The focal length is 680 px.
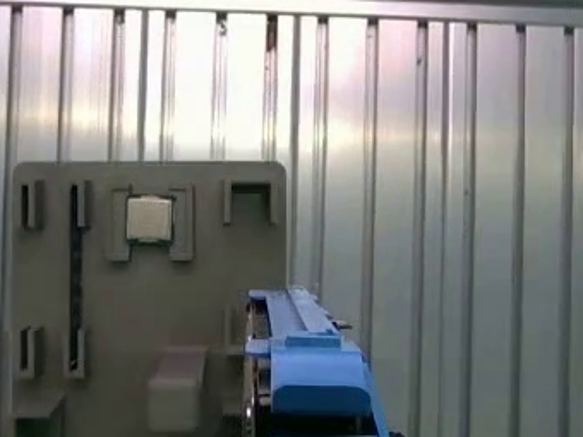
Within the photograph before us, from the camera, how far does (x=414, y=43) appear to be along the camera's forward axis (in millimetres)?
545

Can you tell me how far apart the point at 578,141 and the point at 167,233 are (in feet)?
1.102

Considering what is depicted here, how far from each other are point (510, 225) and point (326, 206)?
0.485ft

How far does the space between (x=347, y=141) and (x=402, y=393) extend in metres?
0.202

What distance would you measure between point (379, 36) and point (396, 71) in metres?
0.031

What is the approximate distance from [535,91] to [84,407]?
43.1cm

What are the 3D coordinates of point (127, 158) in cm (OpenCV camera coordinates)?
(-12.7, -4.7, 52.2)

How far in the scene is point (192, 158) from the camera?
527 mm

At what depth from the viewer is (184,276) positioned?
51.6 centimetres

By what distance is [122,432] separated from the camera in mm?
514

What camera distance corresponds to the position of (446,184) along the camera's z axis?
0.547 metres

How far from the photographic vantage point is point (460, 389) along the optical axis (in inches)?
21.46

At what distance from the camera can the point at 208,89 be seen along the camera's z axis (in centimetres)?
53.0

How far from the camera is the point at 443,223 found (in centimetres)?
54.6

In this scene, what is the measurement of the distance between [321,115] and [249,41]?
0.081 metres

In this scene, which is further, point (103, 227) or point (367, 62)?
point (367, 62)

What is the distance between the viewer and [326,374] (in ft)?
0.403

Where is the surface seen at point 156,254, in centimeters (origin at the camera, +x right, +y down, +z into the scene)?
(-10.2, 2.7, 51.4)

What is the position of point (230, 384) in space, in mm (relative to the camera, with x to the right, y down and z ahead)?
(-47, 126, 520)
